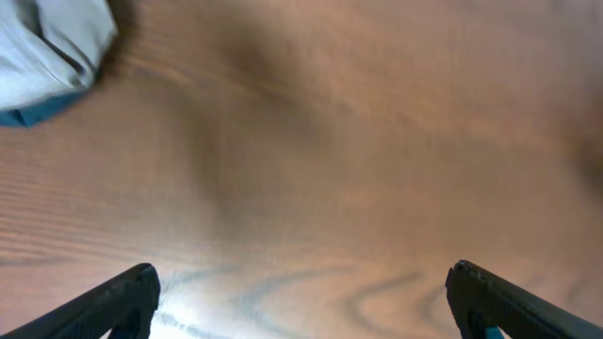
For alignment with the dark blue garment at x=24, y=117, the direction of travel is left.
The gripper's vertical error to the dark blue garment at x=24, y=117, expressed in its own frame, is 0.4 cm up.
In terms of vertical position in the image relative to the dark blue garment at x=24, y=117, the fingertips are further down.
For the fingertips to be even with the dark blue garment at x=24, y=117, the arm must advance 16.2 cm.
